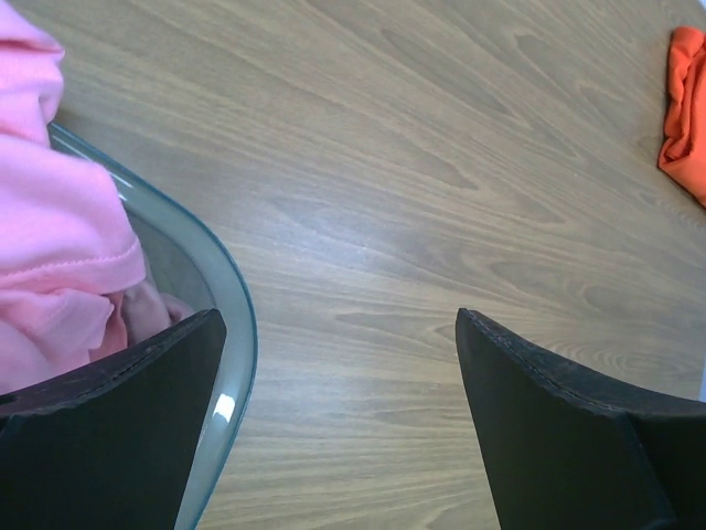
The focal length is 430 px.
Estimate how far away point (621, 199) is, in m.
0.51
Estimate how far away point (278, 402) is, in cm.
29.2
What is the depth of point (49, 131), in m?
0.15
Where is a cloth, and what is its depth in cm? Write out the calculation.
Pixel: (682, 155)
Edge pixels: (682, 27), (682, 186)
Size in the image = 186 - 27 = 159 px
Real size ~ 20.0 cm
Depth = focal length * real size / size in the image = 430 * 20.0 / 159 = 54.1 cm
